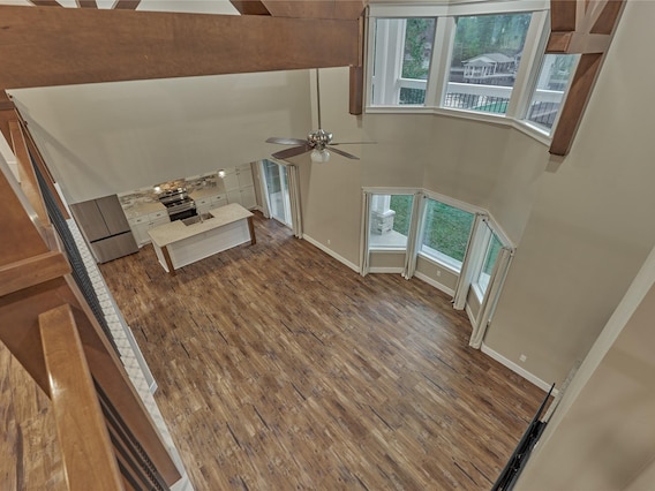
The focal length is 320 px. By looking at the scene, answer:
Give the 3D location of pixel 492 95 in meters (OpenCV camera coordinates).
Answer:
(2.18, -1.97, 4.04)

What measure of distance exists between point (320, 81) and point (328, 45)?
144 inches

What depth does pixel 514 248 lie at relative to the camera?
376 cm

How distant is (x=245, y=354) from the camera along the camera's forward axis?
4.96 m

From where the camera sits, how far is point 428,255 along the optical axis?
6045mm

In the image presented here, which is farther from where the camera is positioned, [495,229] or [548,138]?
[495,229]

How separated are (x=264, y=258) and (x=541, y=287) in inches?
211

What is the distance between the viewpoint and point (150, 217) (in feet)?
25.9

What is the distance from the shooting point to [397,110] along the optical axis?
4.81 metres

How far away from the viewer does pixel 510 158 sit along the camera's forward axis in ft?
12.8

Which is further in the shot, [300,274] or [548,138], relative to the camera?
[300,274]

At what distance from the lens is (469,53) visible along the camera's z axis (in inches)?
161

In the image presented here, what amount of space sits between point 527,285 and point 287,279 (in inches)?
169

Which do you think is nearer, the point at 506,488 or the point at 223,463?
the point at 506,488

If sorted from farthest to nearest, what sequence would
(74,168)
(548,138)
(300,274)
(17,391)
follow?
1. (300,274)
2. (74,168)
3. (548,138)
4. (17,391)

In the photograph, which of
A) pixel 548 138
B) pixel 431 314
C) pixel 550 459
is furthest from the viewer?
pixel 431 314

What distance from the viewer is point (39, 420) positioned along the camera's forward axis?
234cm

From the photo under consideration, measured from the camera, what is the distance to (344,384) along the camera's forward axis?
4.45 metres

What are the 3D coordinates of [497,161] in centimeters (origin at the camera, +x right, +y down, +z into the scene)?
(231, -113, 417)

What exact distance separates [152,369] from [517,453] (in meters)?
4.72

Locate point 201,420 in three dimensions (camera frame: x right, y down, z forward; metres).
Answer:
(-1.60, 2.23, 4.11)

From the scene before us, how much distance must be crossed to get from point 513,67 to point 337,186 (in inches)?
132

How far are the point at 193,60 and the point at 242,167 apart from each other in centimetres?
740
